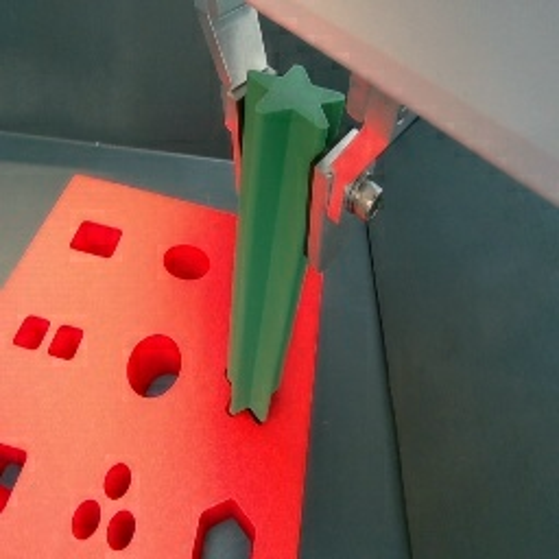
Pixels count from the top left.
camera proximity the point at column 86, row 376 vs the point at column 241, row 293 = point at column 241, row 293
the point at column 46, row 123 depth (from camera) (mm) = 386
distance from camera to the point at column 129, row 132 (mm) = 393
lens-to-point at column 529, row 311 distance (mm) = 234
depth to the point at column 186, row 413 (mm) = 218
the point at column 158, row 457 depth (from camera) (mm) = 205
